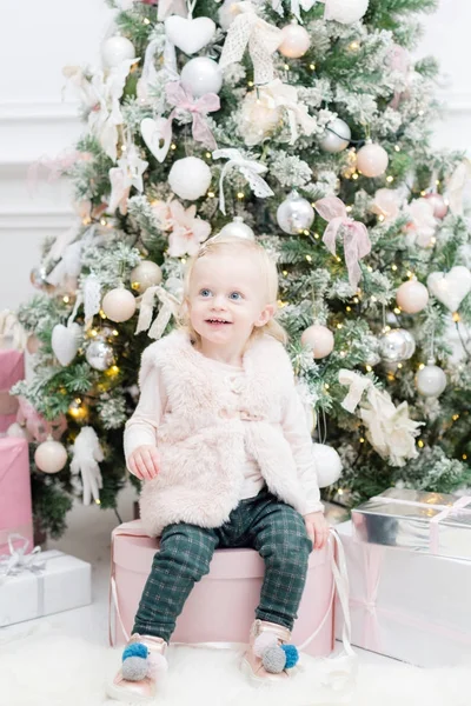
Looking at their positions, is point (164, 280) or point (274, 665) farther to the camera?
point (164, 280)

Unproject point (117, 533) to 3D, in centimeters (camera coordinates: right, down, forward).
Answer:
(-20, 30, 143)

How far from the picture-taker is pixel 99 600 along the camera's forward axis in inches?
66.5

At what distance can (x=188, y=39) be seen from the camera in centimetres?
167

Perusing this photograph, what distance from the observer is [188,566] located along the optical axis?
50.6 inches

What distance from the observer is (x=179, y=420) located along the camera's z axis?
143 cm

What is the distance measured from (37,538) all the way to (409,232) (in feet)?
3.53

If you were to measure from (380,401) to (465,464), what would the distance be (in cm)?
38

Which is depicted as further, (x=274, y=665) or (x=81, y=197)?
(x=81, y=197)

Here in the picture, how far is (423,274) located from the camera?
71.7 inches

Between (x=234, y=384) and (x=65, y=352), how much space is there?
1.53 ft

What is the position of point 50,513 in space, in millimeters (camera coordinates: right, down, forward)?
(-415, 360, 1914)

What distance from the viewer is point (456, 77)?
248cm

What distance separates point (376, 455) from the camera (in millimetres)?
1935

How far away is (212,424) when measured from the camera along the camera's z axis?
1.42 meters

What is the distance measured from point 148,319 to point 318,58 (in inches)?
25.1

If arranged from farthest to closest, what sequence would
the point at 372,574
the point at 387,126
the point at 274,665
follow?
1. the point at 387,126
2. the point at 372,574
3. the point at 274,665

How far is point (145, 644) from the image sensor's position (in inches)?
49.1

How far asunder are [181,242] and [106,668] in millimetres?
810

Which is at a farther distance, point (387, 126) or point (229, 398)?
point (387, 126)

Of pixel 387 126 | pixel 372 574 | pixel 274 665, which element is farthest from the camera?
pixel 387 126

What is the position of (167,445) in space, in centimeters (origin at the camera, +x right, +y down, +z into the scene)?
(-11, 16, 144)

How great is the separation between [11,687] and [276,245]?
94cm
